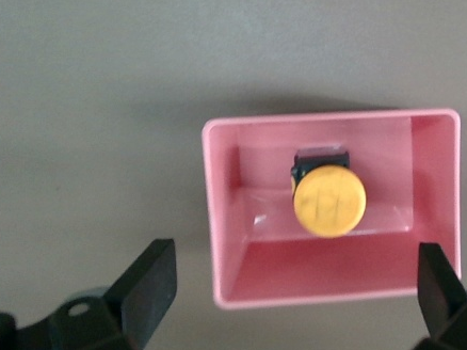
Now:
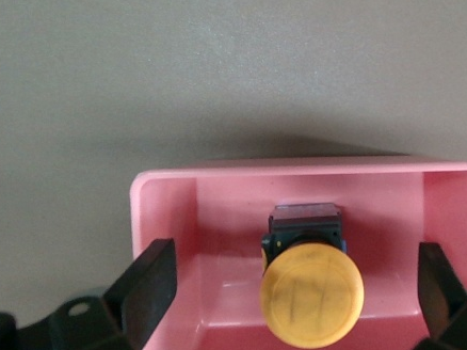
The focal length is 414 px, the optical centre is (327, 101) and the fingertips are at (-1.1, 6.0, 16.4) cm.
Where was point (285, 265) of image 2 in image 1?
[311, 180]
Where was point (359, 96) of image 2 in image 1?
[361, 64]
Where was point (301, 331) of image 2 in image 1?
[323, 224]
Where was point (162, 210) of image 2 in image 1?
[221, 150]
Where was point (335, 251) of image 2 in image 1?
[345, 169]
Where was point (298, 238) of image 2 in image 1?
[318, 165]
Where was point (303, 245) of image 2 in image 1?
[323, 167]
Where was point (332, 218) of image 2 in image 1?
[342, 155]
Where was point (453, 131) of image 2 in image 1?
[434, 89]
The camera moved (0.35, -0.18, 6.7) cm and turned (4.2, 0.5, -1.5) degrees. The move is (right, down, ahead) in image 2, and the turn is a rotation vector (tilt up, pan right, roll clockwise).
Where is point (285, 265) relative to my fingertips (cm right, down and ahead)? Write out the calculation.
Match in image 1: (311, 180)
Lens distortion: small
Corrected for the turn = (311, 180) rotated by (-4.2, -0.5, 1.5) degrees = (305, 211)
Disparity in y = 211 - 265 = -54 px
Pixels from centre = 211 - 101 = 110 px
Depth = (focal length · move down - pixels from centre · move ahead) / disparity = (414 · (-0.18) - 110 · 6.7) / (-54) = (-74.52 - 737) / (-54) = -811.52 / (-54) = 15.0 cm
Right of the camera = (x - centre x) · depth / focal length = (285 - 327) · 15.0 / 414 = -1.5 cm
Down from the camera = (y - centre y) · depth / focal length = (265 - 101) · 15.0 / 414 = 5.9 cm
Offset = (right, down, depth) - fingertips = (-1.5, 5.9, 15.0) - (-1.1, 6.0, 16.4) = (-0.4, -0.1, -1.4) cm
Would the fingertips close on that exact spot? yes
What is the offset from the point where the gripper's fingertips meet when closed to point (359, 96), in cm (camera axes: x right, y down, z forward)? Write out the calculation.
Match in image 1: (361, 64)
Lens distortion: small
Corrected for the turn = (361, 64) rotated by (-4.2, -0.5, 1.5) degrees = (358, 95)
Disparity in x = 358 - 359 = -1 px, too small to triangulate
Estimated depth ≈ 23.3 cm
Right of the camera = (x - centre x) · depth / focal length = (359 - 327) · 23.3 / 414 = 1.8 cm
Down from the camera = (y - centre y) · depth / focal length = (96 - 101) · 23.3 / 414 = -0.3 cm
Offset = (right, down, depth) - fingertips = (1.8, -0.3, 23.3) - (-1.1, 6.0, 16.4) = (2.9, -6.3, 6.9) cm
Would the fingertips close on that exact spot? no
